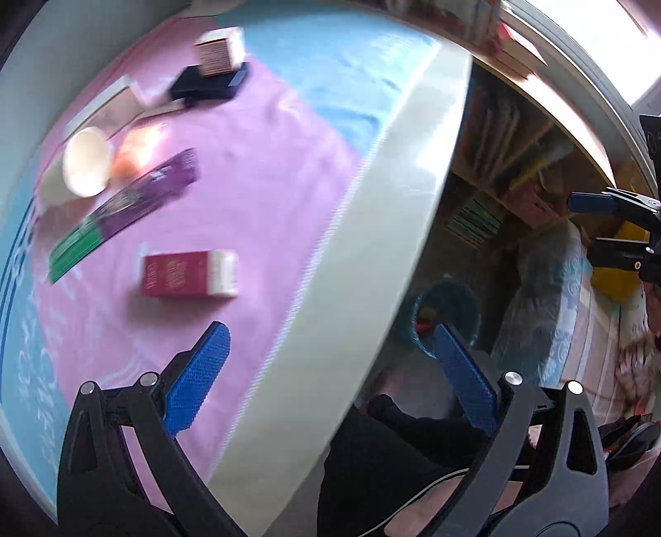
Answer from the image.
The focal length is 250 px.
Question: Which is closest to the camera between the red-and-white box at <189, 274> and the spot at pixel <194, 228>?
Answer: The red-and-white box at <189, 274>

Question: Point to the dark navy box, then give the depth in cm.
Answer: <211, 84>, 19.5 cm

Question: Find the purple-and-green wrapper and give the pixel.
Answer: <123, 207>

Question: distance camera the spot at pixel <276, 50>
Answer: 23.9 cm

